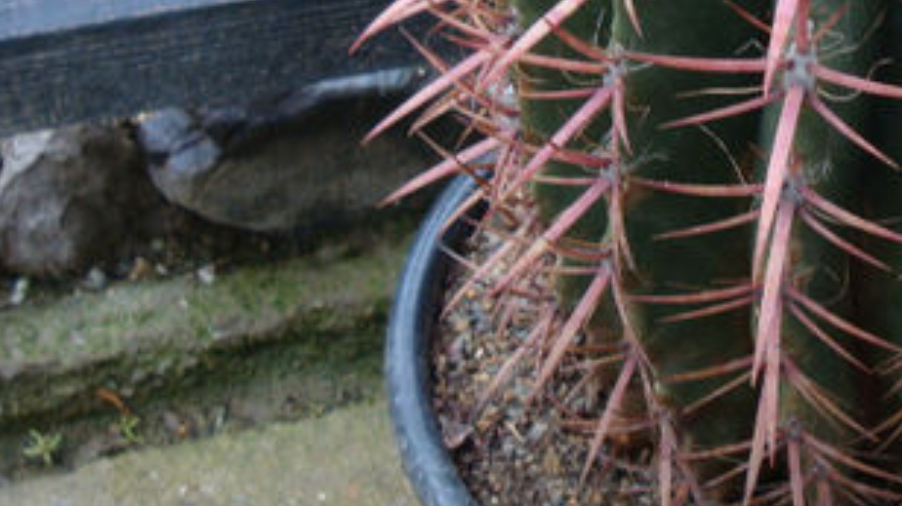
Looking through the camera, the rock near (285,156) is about 1.21 m away.
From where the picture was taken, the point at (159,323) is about 1.21 m away.
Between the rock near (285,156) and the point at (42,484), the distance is 0.21 m.
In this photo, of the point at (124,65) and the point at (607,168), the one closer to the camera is the point at (607,168).
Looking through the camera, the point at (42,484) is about 1.20 m away.
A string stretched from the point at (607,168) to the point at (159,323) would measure 0.48 m.
